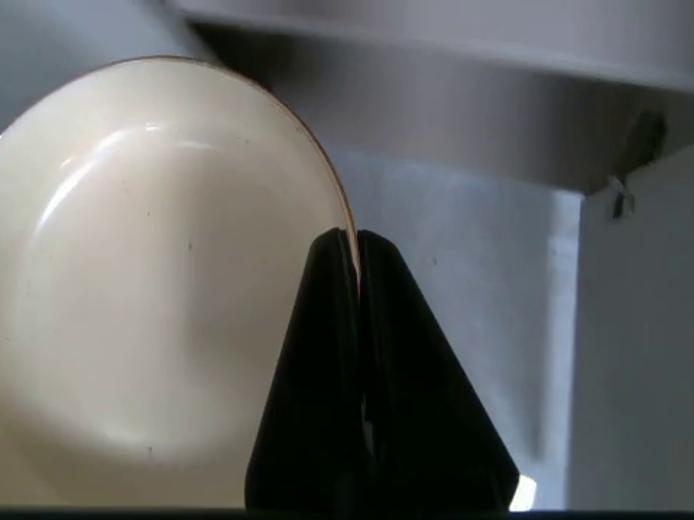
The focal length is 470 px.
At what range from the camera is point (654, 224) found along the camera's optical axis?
1.308ft

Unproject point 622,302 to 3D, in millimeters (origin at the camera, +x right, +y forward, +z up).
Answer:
(246, 436, -38)

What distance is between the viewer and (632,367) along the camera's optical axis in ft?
1.331

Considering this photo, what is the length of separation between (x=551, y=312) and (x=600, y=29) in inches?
17.15

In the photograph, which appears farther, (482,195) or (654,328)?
(482,195)

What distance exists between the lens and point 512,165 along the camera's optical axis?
0.633m

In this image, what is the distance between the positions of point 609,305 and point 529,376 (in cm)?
25.2

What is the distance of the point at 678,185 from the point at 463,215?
32.5 cm

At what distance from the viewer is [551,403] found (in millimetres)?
681

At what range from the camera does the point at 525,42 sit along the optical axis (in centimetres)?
31.2

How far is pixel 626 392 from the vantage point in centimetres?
41.1

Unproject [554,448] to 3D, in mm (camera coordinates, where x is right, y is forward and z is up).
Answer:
(293, 685, -268)

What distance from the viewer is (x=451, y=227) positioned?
687 millimetres

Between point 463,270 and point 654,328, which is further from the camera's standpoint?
point 463,270

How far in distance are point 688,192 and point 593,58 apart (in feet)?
0.427

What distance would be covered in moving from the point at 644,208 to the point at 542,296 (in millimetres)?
261

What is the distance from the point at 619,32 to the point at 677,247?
16.1 centimetres

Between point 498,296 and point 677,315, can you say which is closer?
point 677,315

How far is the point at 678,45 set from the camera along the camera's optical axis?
0.978 ft

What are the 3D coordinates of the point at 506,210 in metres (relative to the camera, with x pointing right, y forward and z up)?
(0.218, 0.660, 0.068)

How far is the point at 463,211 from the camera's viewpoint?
678 millimetres
